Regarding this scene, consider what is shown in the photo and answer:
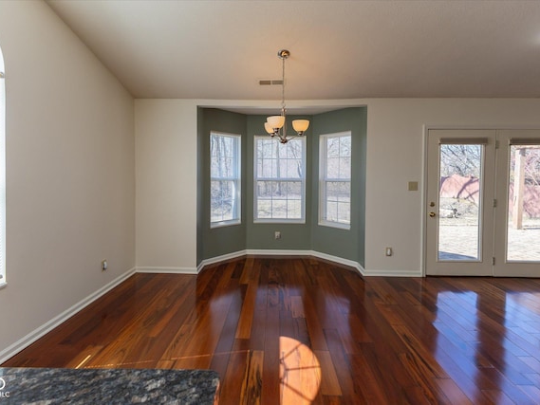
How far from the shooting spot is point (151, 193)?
13.6 feet

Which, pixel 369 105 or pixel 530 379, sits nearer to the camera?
pixel 530 379

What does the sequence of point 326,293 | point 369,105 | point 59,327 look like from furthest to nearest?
point 369,105 → point 326,293 → point 59,327

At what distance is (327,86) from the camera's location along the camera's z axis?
12.4 feet

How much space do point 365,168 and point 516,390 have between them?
112 inches

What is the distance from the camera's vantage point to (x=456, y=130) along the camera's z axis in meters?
4.04

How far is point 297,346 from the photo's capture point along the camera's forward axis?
230 cm

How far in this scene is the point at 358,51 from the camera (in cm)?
310

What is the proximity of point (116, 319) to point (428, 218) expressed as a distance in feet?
12.9

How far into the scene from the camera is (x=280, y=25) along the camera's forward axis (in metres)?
2.72

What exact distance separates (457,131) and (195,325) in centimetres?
406

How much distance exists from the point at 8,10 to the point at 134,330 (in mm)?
2607

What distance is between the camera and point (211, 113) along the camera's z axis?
4.55 meters

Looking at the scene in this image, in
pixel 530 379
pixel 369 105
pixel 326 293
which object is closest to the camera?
pixel 530 379

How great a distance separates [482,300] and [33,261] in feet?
14.4

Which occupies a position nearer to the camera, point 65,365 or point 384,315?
point 65,365

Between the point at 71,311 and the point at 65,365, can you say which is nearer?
the point at 65,365

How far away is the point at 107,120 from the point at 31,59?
1097 millimetres

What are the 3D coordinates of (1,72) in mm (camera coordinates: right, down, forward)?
(-1899, -920, 2090)

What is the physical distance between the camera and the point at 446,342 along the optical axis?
2386 mm

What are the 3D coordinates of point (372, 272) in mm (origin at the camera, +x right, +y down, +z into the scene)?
(1425, 976, 4140)

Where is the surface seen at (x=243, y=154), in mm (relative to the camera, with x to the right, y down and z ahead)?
(-456, -829, 5076)

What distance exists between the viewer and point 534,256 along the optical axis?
4.11 m
